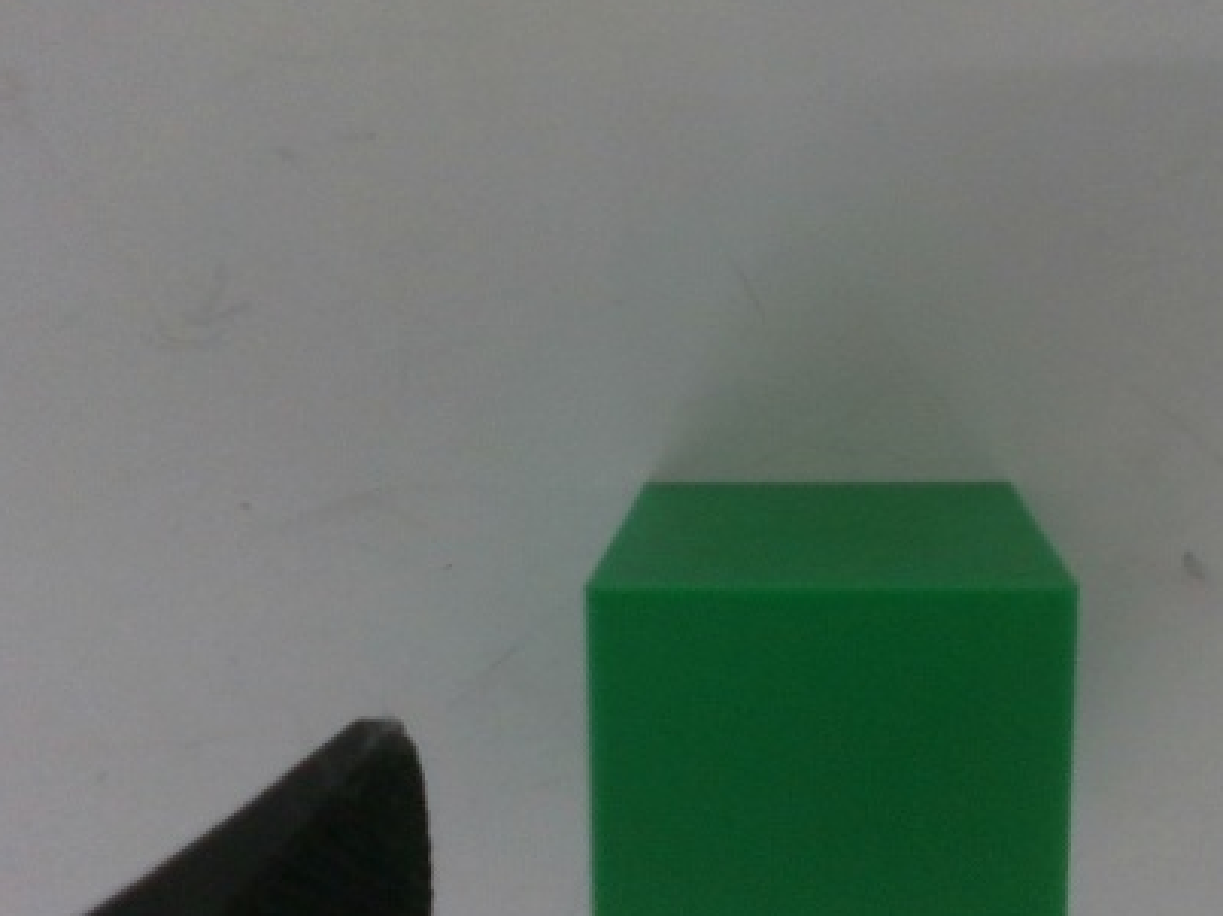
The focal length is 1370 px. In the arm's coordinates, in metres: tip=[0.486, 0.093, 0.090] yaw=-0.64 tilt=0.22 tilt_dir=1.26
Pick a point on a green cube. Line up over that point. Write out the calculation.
Green cube: at (830, 732)
Spot straight below the gripper: (849, 728)
Error right in the image ≈ -0.002 m
Error up in the image ≈ 0.000 m
Image right, in the arm's axes = (cos(yaw), sin(yaw)) = (cos(-0.64), sin(-0.64)) = (0.802, -0.597)
Image up, in the arm's axes = (-sin(yaw), cos(yaw)) = (0.597, 0.802)
Move = error right × image right + error up × image up = -0.002 × (0.802, -0.597) + 0.000 × (0.597, 0.802) = (-0.002, 0.001) m
Target = tip + move = (0.486, 0.093) + (-0.002, 0.001) = (0.484, 0.094) m
Distance to move = √((-0.002)² + 0.001²) = 0.002 m
Lined up to begin with (within 0.02 m)? 0.002 < 0.02, so yes
